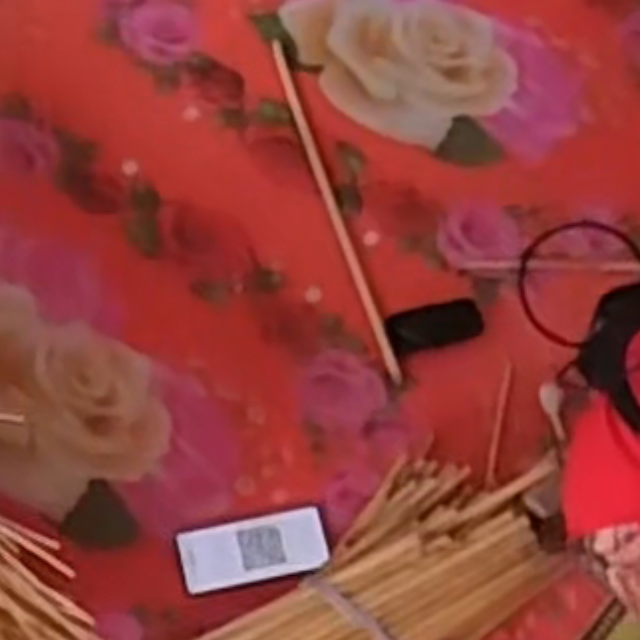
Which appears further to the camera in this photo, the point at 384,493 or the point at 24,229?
the point at 24,229

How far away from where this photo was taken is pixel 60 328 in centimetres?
151.7

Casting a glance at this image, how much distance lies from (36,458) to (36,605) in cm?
44.2

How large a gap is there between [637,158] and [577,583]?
1.938 ft

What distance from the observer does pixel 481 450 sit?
1.475 meters

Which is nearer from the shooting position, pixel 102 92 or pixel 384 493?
pixel 384 493

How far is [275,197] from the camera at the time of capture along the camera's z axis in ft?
5.437

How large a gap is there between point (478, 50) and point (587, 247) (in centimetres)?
32.8

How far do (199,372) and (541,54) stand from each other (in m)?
0.632

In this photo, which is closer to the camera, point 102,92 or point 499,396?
point 499,396

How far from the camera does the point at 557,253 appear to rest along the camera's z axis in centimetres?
161.2

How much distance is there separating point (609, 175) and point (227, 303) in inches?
19.52

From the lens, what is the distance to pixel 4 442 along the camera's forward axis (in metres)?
1.409

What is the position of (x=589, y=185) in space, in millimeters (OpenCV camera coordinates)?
(327, -161, 1676)

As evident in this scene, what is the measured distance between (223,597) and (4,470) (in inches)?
10.52

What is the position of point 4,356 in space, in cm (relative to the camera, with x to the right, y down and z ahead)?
(-34.7, 4.0, 147.1)

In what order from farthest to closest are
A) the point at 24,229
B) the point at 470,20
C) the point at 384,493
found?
the point at 470,20 → the point at 24,229 → the point at 384,493

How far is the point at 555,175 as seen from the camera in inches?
65.94

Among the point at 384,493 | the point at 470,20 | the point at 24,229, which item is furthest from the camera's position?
the point at 470,20

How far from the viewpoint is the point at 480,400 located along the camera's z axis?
1502mm

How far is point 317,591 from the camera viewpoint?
4.204ft

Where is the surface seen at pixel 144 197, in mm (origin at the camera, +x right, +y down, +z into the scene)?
(-213, -146, 1640)

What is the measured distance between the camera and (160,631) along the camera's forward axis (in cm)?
135.3
